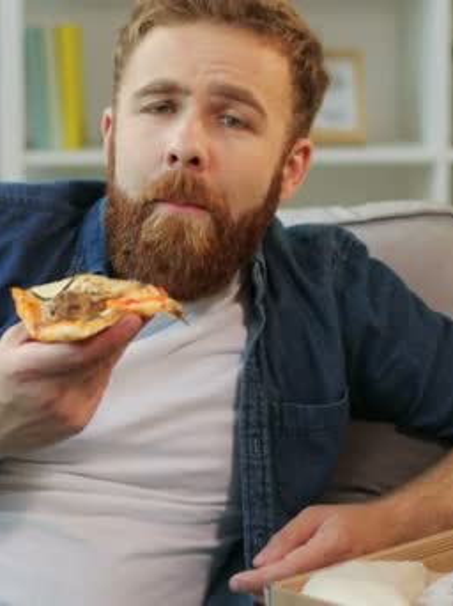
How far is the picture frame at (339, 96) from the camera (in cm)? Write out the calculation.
Edge pixels: (339, 48), (339, 144)
Real size ≈ 23.5 cm
Size in pixels = 144 - 48 = 96 px
Focal length ≈ 1430 px
Depth = focal length * real size / size in pixels = 1430 * 23.5 / 96 = 350.1 cm
